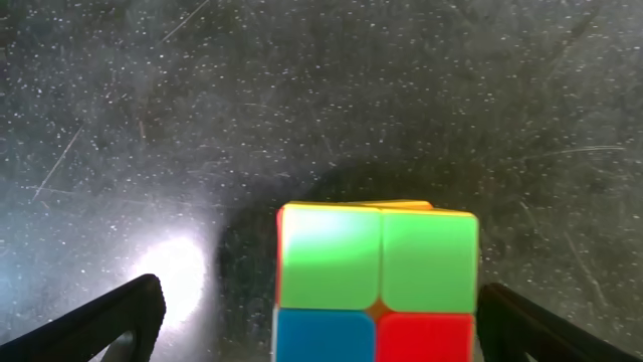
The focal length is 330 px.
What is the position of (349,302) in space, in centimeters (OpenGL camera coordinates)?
(0.7, -2.8, -7.7)

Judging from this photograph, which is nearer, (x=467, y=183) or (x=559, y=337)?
(x=559, y=337)

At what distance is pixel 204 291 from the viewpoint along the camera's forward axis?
0.413 ft

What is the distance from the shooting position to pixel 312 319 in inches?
3.02

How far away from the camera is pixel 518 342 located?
0.08 m

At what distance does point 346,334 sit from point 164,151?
97 millimetres

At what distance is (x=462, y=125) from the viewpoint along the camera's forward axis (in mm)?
133

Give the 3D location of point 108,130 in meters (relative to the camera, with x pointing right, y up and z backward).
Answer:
(-0.083, 0.021, -0.127)

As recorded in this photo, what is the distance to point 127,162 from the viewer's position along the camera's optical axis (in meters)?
0.13

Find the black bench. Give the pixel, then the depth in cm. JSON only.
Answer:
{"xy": [152, 80], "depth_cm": 12.9}

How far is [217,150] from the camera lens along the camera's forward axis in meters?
0.13

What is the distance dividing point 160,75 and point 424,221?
114 mm

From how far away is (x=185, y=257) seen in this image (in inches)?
4.97

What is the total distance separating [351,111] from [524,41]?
78mm

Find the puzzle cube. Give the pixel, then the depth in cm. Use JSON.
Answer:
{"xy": [377, 265], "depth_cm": 7.8}

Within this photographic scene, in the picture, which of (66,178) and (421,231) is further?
(66,178)

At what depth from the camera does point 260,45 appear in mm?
131

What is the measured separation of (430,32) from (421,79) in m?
0.02

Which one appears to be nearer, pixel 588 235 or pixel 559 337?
pixel 559 337
